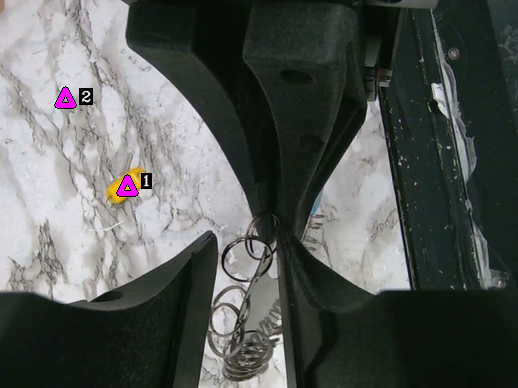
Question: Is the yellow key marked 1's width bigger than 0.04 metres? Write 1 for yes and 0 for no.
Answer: 0

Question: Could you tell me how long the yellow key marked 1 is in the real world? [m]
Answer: 0.051 metres

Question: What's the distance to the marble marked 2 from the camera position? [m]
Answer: 0.357 metres

